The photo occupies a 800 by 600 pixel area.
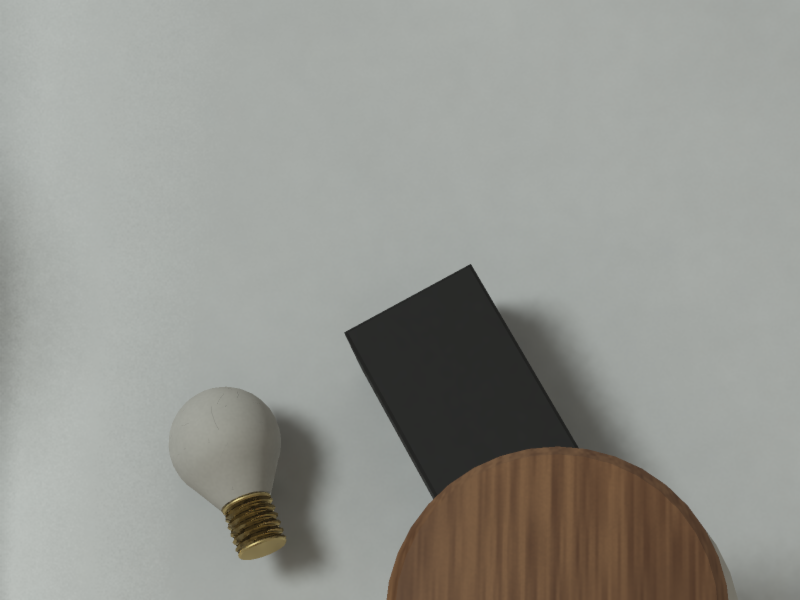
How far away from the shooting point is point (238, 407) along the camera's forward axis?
0.467 meters

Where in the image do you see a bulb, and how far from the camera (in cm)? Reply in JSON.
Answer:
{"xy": [232, 463], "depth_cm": 46.4}

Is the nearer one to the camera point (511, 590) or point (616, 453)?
point (511, 590)

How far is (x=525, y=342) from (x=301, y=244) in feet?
0.200

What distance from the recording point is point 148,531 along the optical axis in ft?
1.590

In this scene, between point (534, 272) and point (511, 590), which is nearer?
point (511, 590)

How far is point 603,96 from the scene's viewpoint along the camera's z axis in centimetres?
50.7

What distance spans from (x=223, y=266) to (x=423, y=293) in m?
0.063

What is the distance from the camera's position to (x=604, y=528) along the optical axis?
1.197ft

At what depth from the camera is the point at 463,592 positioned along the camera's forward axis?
1.195 feet

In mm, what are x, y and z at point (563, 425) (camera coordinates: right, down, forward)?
(36, 28, 452)

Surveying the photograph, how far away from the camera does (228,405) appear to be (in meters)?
0.467

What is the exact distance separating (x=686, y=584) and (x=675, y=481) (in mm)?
114

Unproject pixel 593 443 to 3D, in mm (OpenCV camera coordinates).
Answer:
(45, 33, 478)

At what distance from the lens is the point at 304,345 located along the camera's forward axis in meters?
0.495

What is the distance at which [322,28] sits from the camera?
1.717 ft

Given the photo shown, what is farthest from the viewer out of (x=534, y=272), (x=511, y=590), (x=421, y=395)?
(x=534, y=272)
